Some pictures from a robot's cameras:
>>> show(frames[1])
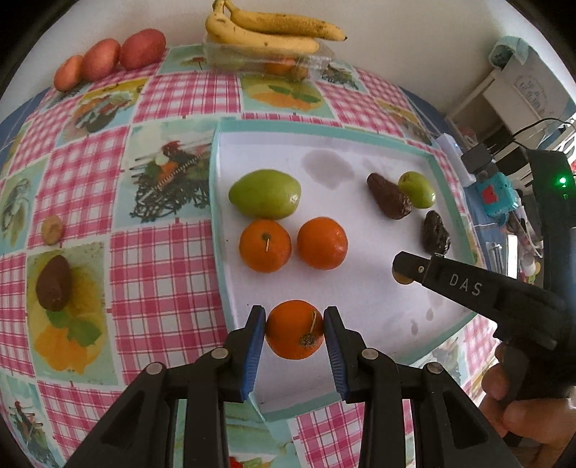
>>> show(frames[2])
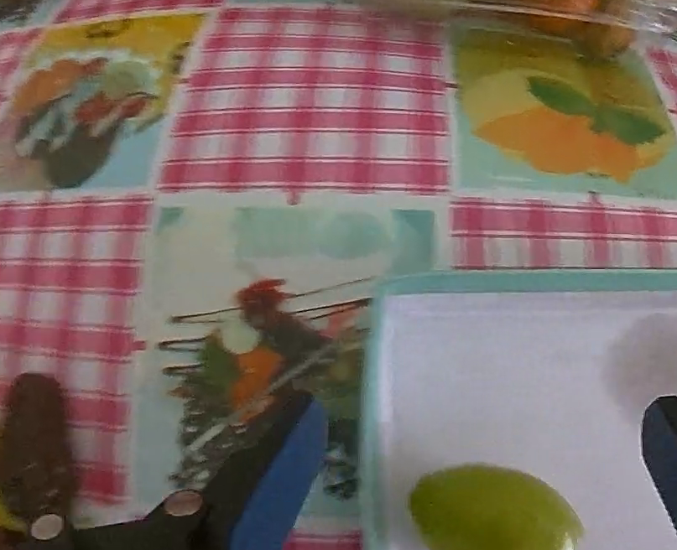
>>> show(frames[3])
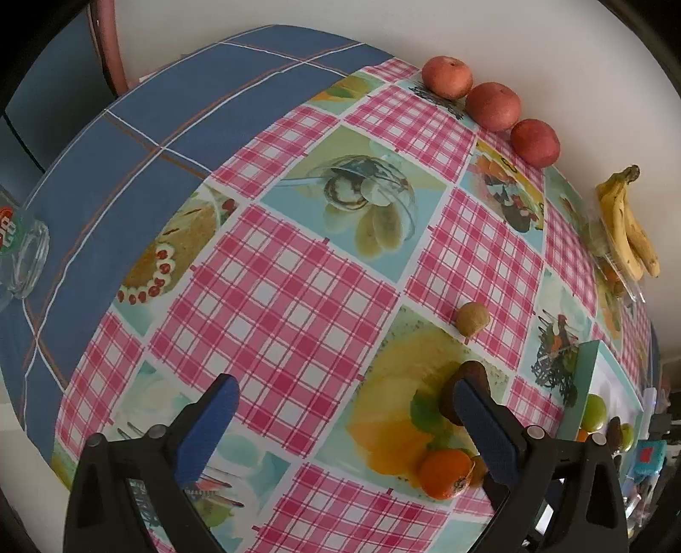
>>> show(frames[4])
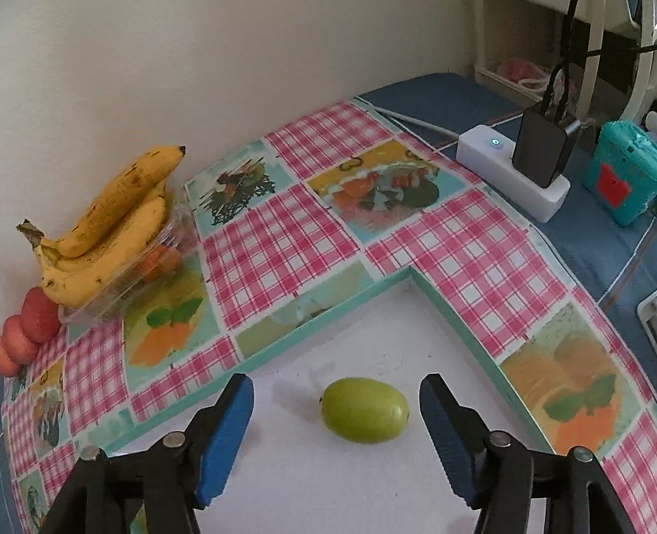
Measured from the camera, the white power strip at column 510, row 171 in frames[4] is 23 cm away.
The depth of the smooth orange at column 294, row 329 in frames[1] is 11 cm.
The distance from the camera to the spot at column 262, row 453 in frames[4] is 18 cm.
